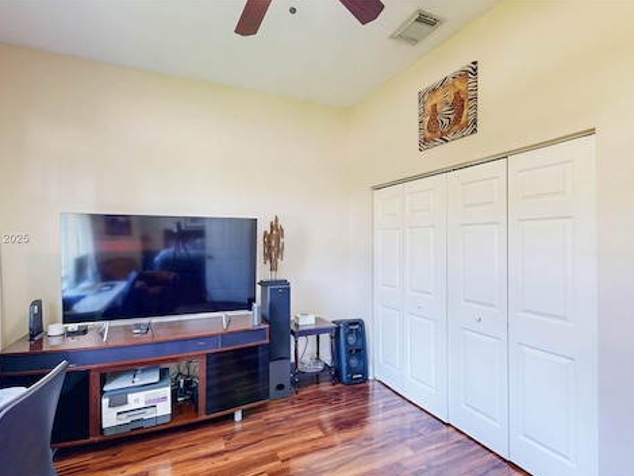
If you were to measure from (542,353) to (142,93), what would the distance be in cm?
342

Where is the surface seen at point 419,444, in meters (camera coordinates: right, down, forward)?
(0.68, 1.40, 2.18)

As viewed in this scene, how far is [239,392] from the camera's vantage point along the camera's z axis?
2.30 meters

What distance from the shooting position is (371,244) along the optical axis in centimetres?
320

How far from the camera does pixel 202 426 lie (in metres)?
2.23

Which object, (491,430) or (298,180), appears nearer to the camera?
(491,430)

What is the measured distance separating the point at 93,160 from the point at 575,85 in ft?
10.4

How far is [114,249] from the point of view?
2.09 meters

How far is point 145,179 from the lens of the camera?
2.54 metres

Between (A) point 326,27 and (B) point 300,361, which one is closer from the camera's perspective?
(A) point 326,27

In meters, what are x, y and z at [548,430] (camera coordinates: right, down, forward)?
(1.28, 1.08, 1.88)

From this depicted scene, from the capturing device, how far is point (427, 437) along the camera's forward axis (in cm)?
226

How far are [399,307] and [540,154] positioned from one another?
157 cm

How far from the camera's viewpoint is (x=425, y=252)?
2640 millimetres

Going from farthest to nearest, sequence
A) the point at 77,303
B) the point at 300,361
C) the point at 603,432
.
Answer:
the point at 300,361 → the point at 77,303 → the point at 603,432

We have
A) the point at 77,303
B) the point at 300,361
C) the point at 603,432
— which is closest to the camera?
the point at 603,432

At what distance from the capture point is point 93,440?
1830 mm

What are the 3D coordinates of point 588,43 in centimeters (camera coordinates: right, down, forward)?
(132, -96, 168)

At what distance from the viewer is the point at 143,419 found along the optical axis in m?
1.98

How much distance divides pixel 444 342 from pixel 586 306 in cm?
98

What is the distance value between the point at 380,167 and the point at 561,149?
55.8 inches

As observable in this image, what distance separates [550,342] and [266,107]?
2.87 metres

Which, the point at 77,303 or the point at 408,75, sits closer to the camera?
the point at 77,303
